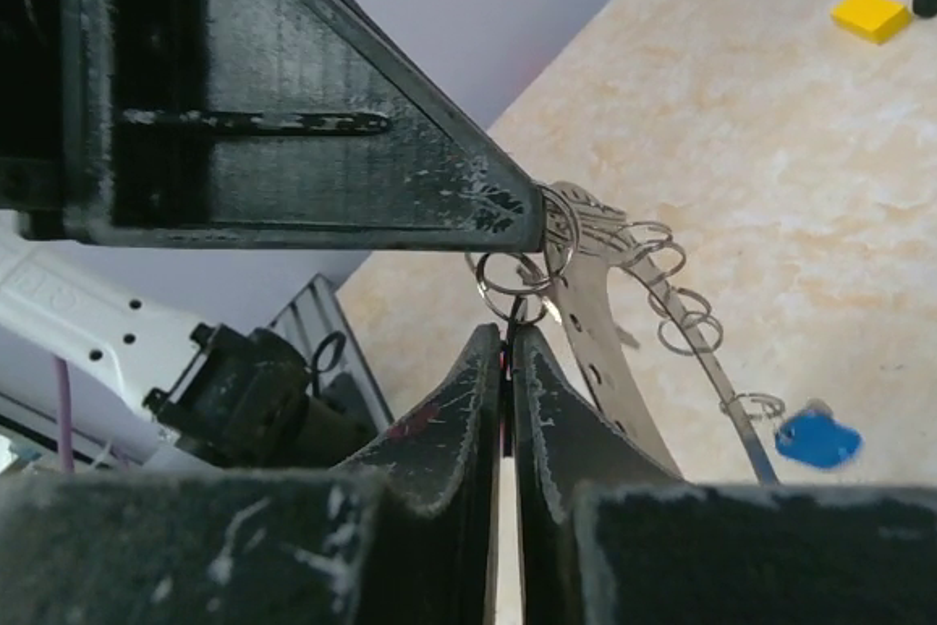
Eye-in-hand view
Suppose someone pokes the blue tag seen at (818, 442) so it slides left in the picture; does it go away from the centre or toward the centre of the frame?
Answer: toward the centre
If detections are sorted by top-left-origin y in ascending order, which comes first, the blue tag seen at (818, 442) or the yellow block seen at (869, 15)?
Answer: the yellow block
